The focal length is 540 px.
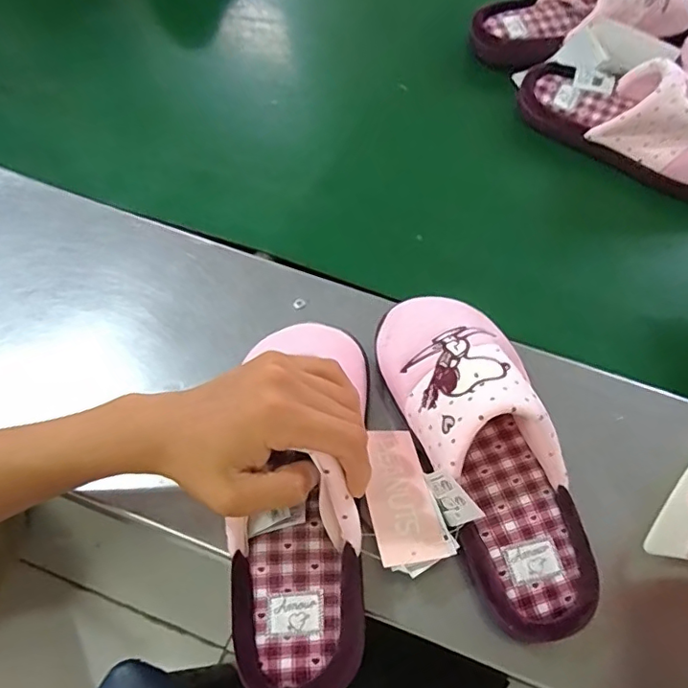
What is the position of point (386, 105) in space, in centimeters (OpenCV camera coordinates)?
(4.8, -24.0, 61.1)

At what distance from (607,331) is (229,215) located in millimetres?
370

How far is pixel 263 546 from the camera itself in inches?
13.26

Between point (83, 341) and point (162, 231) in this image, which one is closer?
point (83, 341)

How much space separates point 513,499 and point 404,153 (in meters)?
0.367

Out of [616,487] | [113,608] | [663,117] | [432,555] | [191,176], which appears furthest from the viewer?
[113,608]

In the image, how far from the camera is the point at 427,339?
390 millimetres

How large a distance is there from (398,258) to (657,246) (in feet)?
0.811

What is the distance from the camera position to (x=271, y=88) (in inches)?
25.37

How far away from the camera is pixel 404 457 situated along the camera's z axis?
1.211ft

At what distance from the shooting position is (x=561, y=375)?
16.34 inches

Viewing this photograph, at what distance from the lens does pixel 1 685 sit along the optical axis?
90.9 cm

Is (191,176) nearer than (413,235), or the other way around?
(413,235)

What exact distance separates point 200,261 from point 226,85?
278mm

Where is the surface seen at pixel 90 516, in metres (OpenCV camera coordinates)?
(-0.496, 0.346, 1.070)

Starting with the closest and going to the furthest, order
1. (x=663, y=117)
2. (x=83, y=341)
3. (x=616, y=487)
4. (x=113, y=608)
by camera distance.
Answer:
(x=616, y=487) < (x=83, y=341) < (x=663, y=117) < (x=113, y=608)

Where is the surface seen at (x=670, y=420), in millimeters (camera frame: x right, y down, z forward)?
(251, 60, 397)

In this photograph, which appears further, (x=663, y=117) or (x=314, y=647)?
(x=663, y=117)

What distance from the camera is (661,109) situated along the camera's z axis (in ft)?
1.652

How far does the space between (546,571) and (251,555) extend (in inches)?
7.43

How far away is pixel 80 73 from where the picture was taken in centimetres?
81.0

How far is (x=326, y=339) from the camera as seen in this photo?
16.69 inches

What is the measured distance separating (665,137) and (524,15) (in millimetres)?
227
